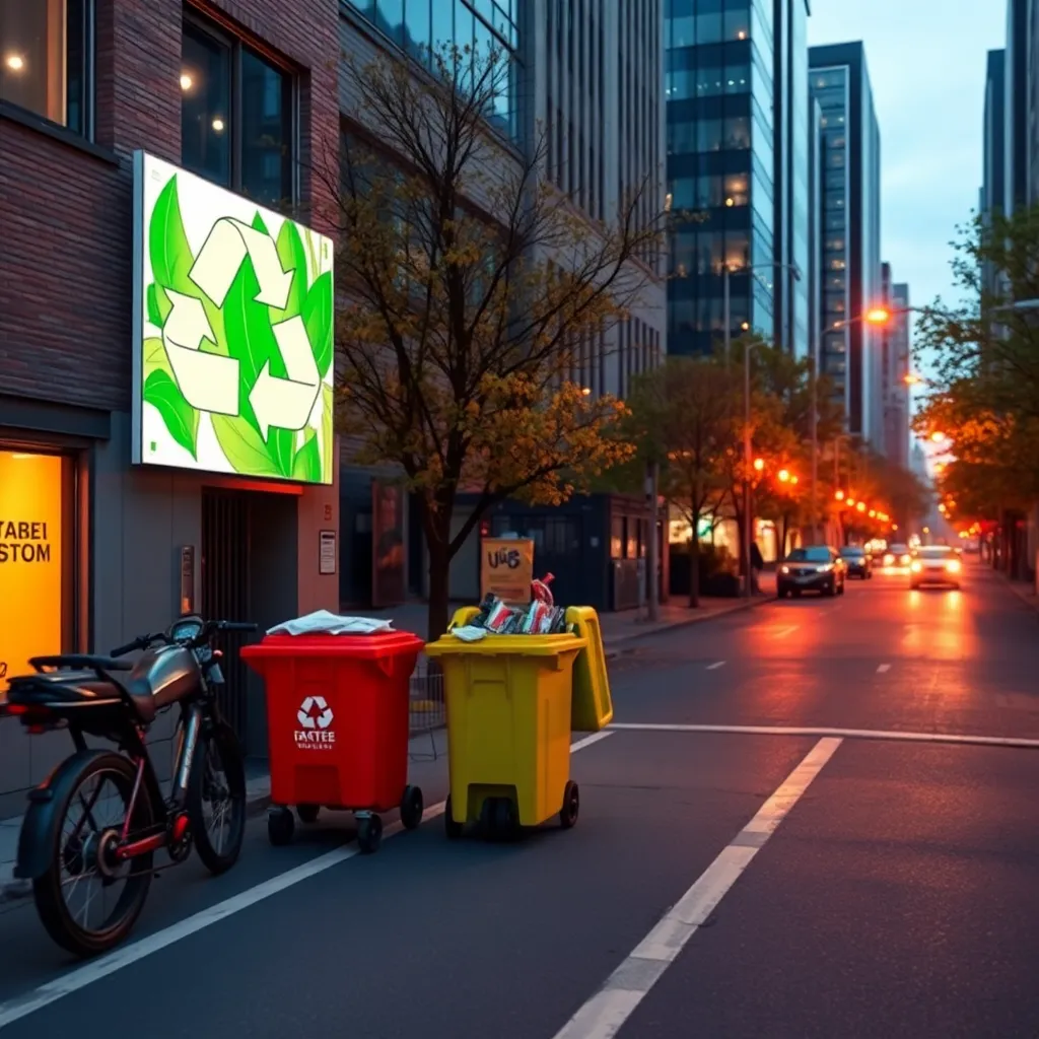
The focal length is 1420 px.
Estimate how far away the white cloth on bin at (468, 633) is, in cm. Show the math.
Opposite edges: (451, 635), (486, 630)
True size: about 20.2 cm
Size in the image = sqrt((486 - 451)^2 + (635 - 630)^2) = 35 px
Depth = focal length * true size / size in the image = 1420 * 20.2 / 35 = 819.5 cm
